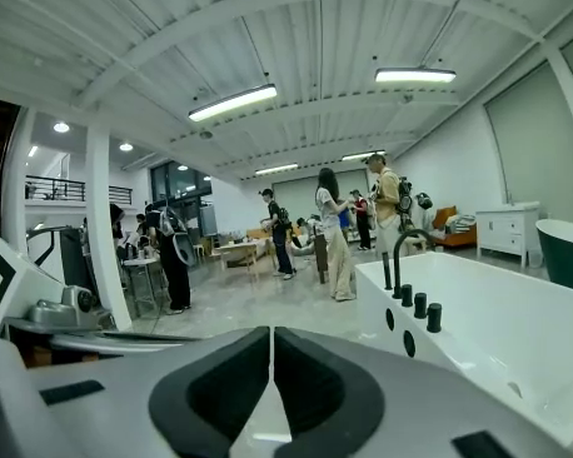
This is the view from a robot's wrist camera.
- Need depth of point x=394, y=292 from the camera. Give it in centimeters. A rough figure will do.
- Looks like 77 centimeters.
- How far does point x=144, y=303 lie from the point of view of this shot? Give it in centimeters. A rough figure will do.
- Estimated at 247 centimeters.
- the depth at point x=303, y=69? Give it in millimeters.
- The depth is 2050 millimeters.
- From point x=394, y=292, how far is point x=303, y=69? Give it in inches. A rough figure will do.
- Somewhere around 106 inches.
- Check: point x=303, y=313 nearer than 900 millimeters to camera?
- Nope.
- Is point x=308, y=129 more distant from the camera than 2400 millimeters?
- Yep.
